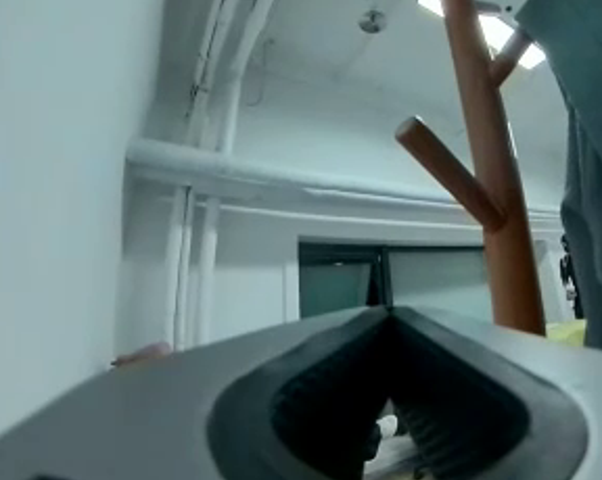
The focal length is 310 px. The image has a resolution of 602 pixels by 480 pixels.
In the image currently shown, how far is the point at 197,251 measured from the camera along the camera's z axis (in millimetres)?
1888

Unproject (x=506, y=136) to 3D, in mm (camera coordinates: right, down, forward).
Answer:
(149, -71, 188)

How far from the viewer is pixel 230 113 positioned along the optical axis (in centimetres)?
166.4

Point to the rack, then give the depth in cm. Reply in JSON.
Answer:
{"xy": [477, 147], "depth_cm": 19.9}

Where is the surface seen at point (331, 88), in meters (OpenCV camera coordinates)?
(0.208, -1.211, 2.336)

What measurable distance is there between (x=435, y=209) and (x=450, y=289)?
0.963 m

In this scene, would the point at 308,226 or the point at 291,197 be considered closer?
the point at 291,197

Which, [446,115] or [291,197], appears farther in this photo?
[446,115]

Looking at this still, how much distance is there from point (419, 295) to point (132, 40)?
2667 millimetres

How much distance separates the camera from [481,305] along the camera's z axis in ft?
9.548

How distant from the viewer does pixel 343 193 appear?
1.882 metres

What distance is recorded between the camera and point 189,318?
1.749 meters

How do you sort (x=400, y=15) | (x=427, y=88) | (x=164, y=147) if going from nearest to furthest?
(x=164, y=147)
(x=400, y=15)
(x=427, y=88)

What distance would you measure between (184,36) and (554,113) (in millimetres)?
3781

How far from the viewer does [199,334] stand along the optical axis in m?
1.699

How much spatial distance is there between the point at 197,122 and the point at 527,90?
9.622 ft

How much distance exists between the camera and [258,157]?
78.70 inches

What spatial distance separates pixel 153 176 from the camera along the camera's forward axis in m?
1.627
